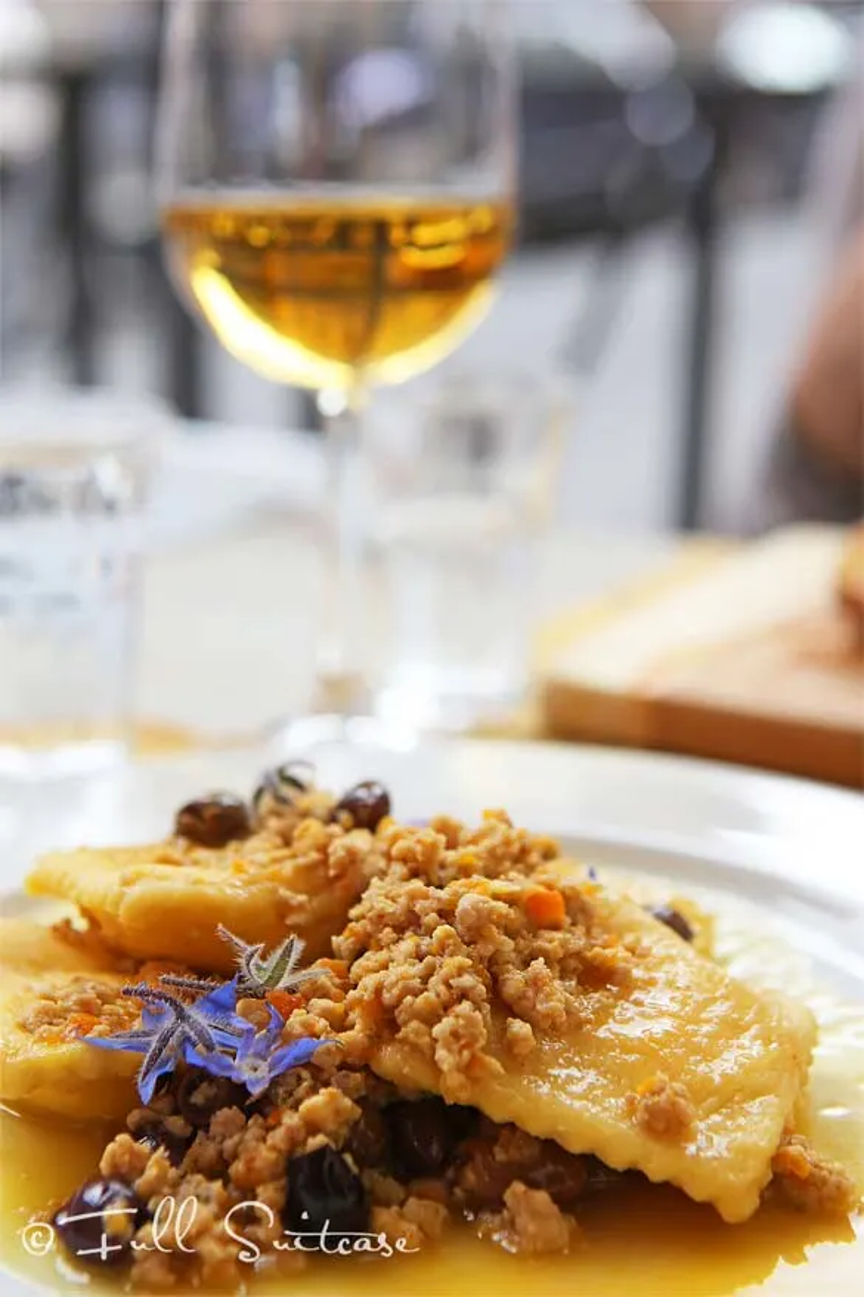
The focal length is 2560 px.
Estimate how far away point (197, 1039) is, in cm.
38.5
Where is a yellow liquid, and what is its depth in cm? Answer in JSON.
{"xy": [337, 281], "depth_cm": 58.1}
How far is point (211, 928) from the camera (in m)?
0.412
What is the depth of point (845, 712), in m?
0.570
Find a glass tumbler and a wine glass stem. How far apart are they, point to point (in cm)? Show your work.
Glass tumbler: pixel (460, 547), depth ≈ 64.8 cm
Wine glass stem: pixel (344, 550), depth ≈ 60.3 cm
Difference across the image ≈ 2.8 cm
Depth difference = 64.8 − 60.3 = 4.5 cm
Straight-line distance = √(difference across the image² + depth difference²) = √(2.8² + 4.5²) = 5.3 cm
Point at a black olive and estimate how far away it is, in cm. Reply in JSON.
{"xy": [325, 1195], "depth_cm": 37.0}
